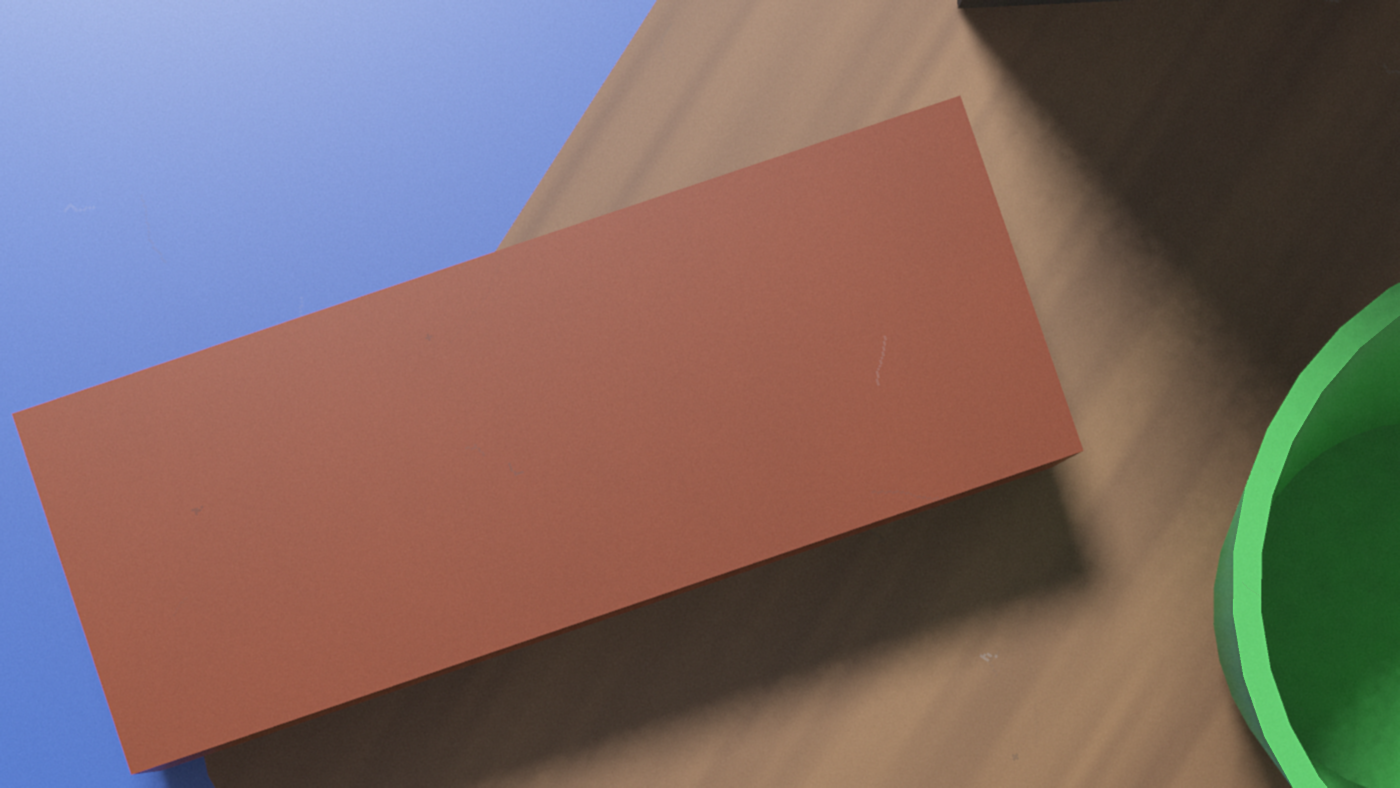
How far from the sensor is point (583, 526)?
0.520 meters

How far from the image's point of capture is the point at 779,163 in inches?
20.62

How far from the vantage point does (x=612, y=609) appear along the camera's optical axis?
0.519m

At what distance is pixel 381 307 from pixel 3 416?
6.3 cm

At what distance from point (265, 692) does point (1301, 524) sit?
0.446 feet

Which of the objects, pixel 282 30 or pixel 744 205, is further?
pixel 282 30

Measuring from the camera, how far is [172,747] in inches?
20.34

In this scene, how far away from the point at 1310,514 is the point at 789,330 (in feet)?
0.257

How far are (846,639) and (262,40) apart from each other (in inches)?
4.27

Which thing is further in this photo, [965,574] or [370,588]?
[965,574]

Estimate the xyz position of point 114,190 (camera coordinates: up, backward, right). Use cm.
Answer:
(2.6, -55.8, -7.6)

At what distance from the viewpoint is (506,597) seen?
519 millimetres

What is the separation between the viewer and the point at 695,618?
0.555 meters

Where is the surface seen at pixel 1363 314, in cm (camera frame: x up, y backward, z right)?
(0.9, -46.5, 7.1)

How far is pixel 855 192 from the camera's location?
524 millimetres

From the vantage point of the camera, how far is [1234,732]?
0.556 metres

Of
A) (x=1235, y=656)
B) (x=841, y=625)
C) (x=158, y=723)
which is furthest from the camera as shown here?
(x=841, y=625)

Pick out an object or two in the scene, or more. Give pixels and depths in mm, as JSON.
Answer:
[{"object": "block", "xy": [546, 436], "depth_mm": 521}]
